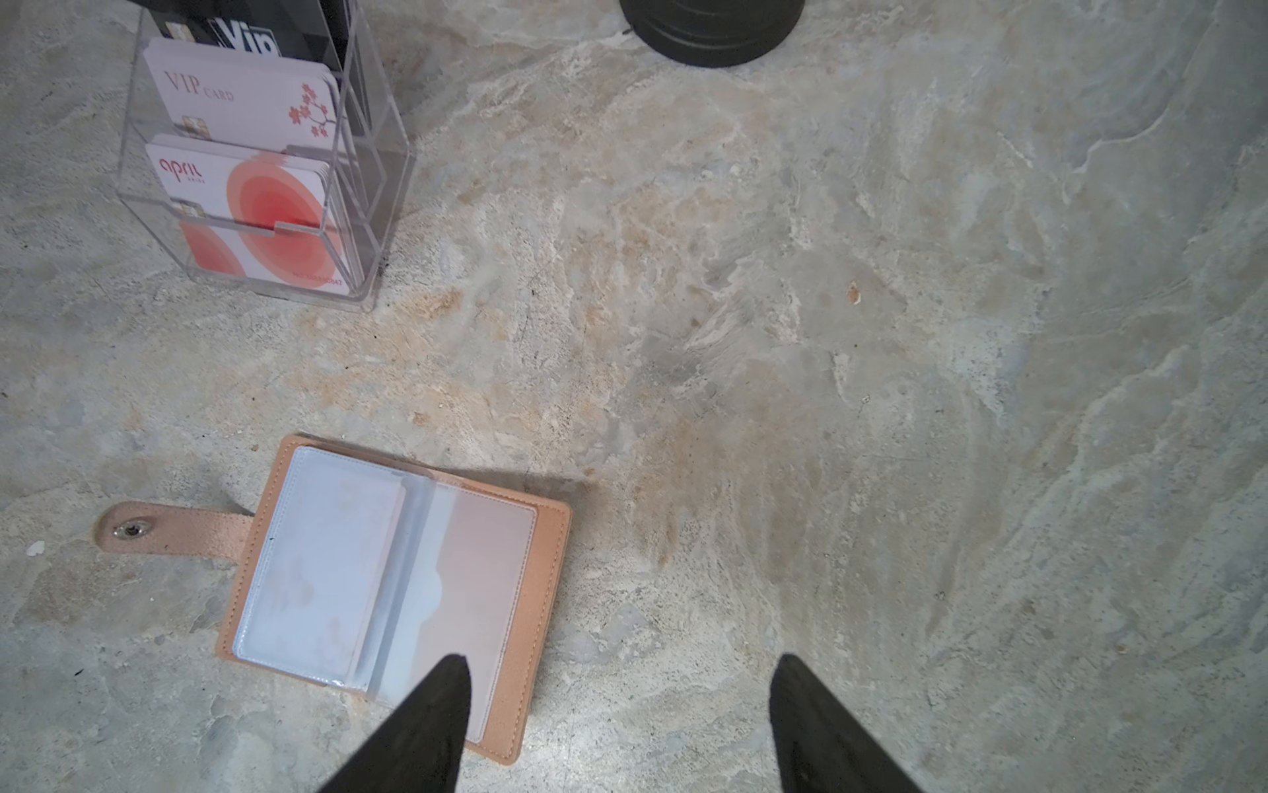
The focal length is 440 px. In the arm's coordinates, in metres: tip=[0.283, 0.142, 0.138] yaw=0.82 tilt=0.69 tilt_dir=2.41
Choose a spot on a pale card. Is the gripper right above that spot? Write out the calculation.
Pale card: pixel (323, 564)
Where the gripper would land: (621, 592)
Error right in the image ~ -0.147 m
Error up in the image ~ 0.012 m
Image right, in the arm's axes = (cos(yaw), sin(yaw)) = (cos(0.82), sin(0.82)) = (0.682, 0.731)
Image up, in the arm's axes = (-sin(yaw), cos(yaw)) = (-0.731, 0.682)
Move = error right * image right + error up * image up = -0.147 * (0.682, 0.731) + 0.012 * (-0.731, 0.682) = (-0.109, -0.099) m
Goal = tip + move = (0.283, 0.142) + (-0.109, -0.099) = (0.174, 0.043) m
Distance to move = sqrt((-0.109)**2 + (-0.099)**2) = 0.147 m
Lined up (within 0.02 m)? 0.147 >= 0.02, so no
